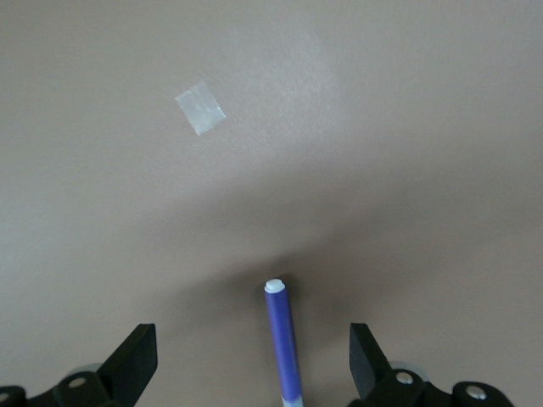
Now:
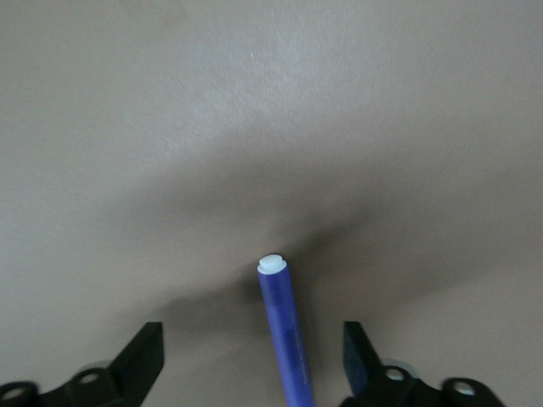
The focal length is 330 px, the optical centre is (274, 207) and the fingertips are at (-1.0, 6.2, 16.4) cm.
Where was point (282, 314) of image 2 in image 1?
[280, 321]
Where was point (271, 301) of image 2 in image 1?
[273, 311]
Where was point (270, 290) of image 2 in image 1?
[272, 304]
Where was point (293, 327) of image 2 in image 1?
[288, 331]
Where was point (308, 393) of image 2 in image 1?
[296, 376]
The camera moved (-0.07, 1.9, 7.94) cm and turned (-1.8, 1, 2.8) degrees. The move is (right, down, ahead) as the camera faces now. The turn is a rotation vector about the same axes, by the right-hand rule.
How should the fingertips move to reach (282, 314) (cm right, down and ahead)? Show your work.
Same point in image 1: (280, 321)
Lens distortion: small
Corrected for the turn = (280, 321) rotated by (1.8, -1, -2.8) degrees = (279, 309)
Parallax in y = 309 - 314 = -5 px, too small to triangulate
Depth ≈ 16.6 cm
Right of the camera = (x - centre x) * depth / focal length = (282 - 274) * 16.6 / 330 = 0.4 cm
Down from the camera = (y - centre y) * depth / focal length = (314 - 207) * 16.6 / 330 = 5.4 cm
Offset = (right, down, depth) - fingertips = (0.4, 5.4, 16.6) - (-1.0, 6.2, 16.4) = (1.4, -0.8, 0.2) cm
Between the fingers? yes
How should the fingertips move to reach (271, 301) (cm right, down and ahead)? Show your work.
Same point in image 1: (273, 311)
Lens distortion: small
Corrected for the turn = (273, 311) rotated by (1.8, -1, -2.8) degrees = (272, 300)
Parallax in x = 272 - 271 = 1 px, too small to triangulate
Depth ≈ 16.5 cm
Right of the camera = (x - centre x) * depth / focal length = (271 - 274) * 16.5 / 330 = -0.1 cm
Down from the camera = (y - centre y) * depth / focal length = (301 - 207) * 16.5 / 330 = 4.7 cm
Offset = (right, down, depth) - fingertips = (-0.1, 4.7, 16.5) - (-1.0, 6.2, 16.4) = (0.9, -1.5, 0.1) cm
Between the fingers? maybe
